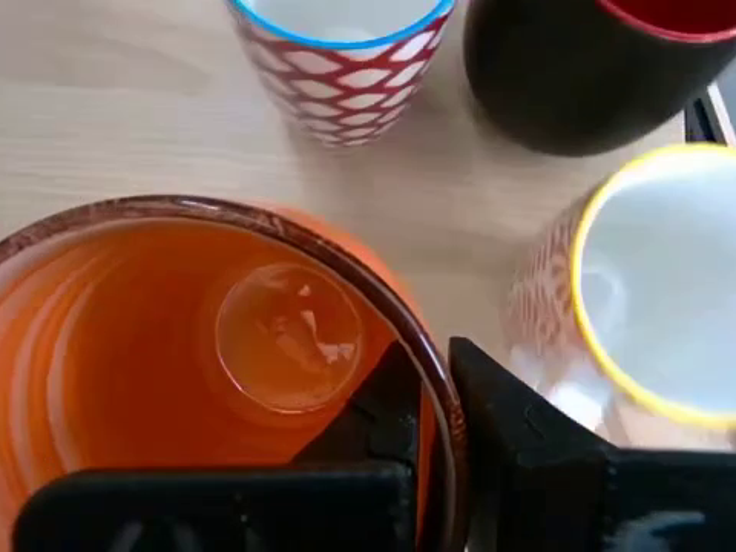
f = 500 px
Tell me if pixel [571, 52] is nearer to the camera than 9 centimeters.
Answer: no
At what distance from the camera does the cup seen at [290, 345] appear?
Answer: approximately 15.3 centimeters
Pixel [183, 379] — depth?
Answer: approximately 14.2 centimeters
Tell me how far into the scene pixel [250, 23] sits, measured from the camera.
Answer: approximately 15.1 centimeters
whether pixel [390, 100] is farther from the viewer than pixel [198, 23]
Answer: no
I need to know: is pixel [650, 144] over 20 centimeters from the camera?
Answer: yes
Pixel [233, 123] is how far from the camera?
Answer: approximately 25.1 centimeters
